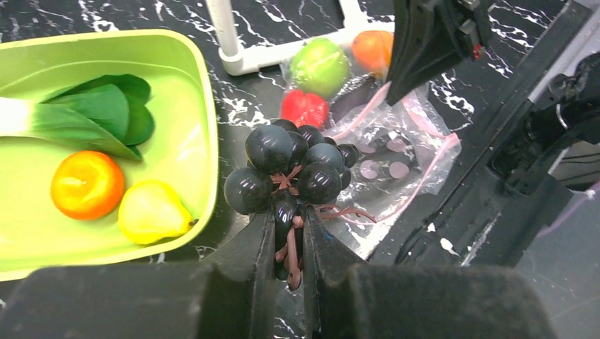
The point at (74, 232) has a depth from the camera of 0.396 meters.
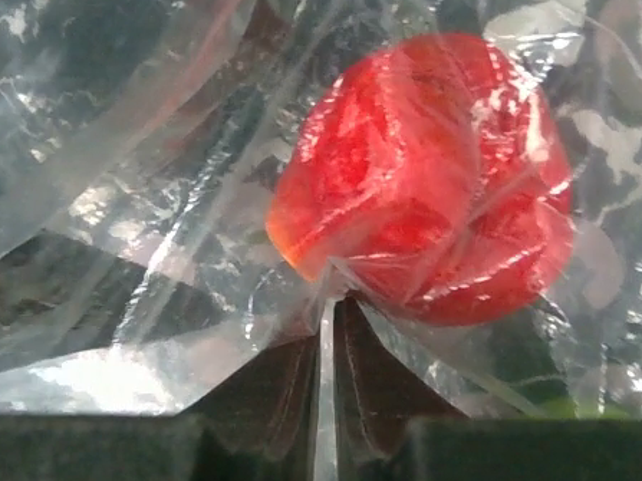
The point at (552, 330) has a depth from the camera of 0.153 meters.
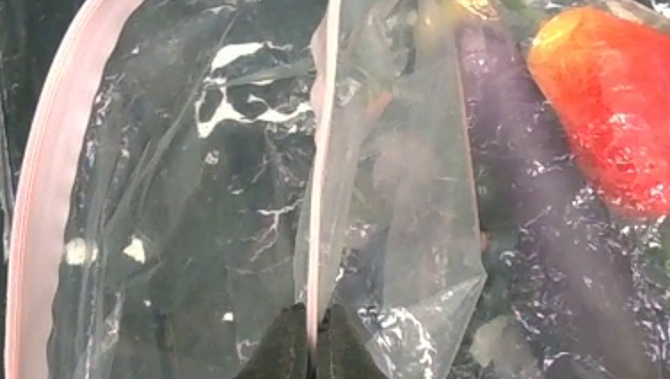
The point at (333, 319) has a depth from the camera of 0.131 meters.
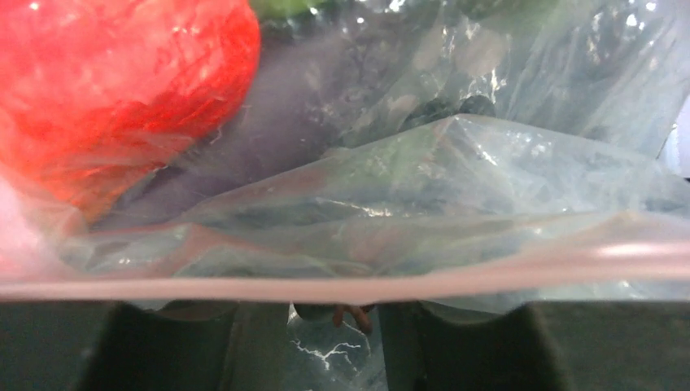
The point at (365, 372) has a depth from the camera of 0.201 meters.
